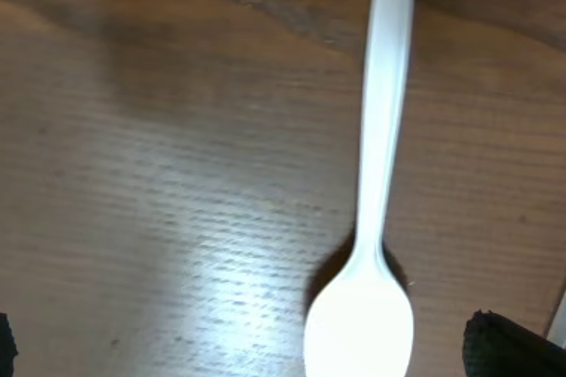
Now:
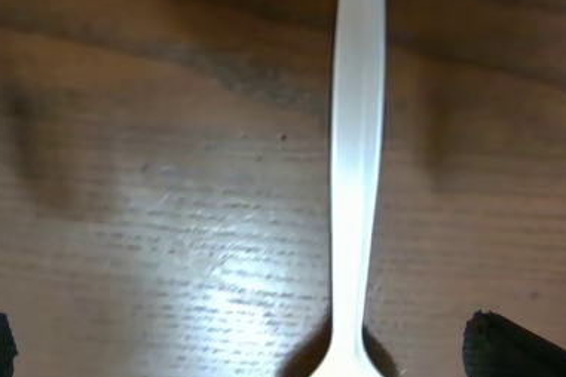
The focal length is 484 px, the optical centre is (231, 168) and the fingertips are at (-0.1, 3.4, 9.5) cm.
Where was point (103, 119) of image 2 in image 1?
[186, 49]
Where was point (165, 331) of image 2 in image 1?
[217, 235]
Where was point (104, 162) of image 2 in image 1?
[183, 85]
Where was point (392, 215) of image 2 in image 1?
[409, 143]
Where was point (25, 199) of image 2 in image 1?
[117, 113]
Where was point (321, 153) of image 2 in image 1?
[356, 88]
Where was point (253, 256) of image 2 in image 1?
[294, 172]
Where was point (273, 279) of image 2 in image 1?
[309, 193]
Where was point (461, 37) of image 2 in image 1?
out of view
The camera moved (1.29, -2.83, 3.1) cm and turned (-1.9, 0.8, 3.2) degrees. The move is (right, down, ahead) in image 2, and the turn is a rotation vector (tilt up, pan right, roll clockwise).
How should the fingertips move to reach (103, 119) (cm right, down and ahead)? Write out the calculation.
In image 1: (186, 49)
Lens distortion: small
Without the rotation = (186, 49) rotated by (1.9, -0.8, -3.2) degrees = (172, 35)
Parallax in y = 35 - 119 = -84 px
Pixels from centre = 35 - 168 = -133 px
Depth = (focal length · move down - pixels from centre · move ahead) / parallax = (484 · (-2.83) - (-133) · 3.1) / (-84) = (-1369.72 - (-412.3)) / (-84) = -957.42 / (-84) = 11.4 cm
Right of the camera = (x - centre x) · depth / focal length = (103 - 231) · 11.4 / 484 = -3.0 cm
Down from the camera = (y - centre y) · depth / focal length = (119 - 168) · 11.4 / 484 = -1.2 cm
Offset = (right, down, depth) - fingertips = (-3.0, -1.2, 11.4) - (-0.1, 3.4, 9.5) = (-2.9, -4.6, 1.9) cm
If I closed now, would that point be between the fingertips? no
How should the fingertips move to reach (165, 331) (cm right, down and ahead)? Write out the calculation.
In image 1: (217, 235)
Lens distortion: small
Without the rotation = (217, 235) rotated by (1.9, -0.8, -3.2) degrees = (214, 220)
Parallax in y = 220 - 331 = -111 px
Pixels from centre = 220 - 168 = 52 px
Depth = (focal length · move down - pixels from centre · move ahead) / parallax = (484 · (-2.83) - 52 · 3.1) / (-111) = (-1369.72 - 161.2) / (-111) = -1530.92 / (-111) = 13.8 cm
Right of the camera = (x - centre x) · depth / focal length = (165 - 231) · 13.8 / 484 = -1.9 cm
Down from the camera = (y - centre y) · depth / focal length = (331 - 168) · 13.8 / 484 = 4.6 cm
Offset = (right, down, depth) - fingertips = (-1.9, 4.6, 13.8) - (-0.1, 3.4, 9.5) = (-1.8, 1.2, 4.3) cm
If I closed now, would that point be between the fingertips? no
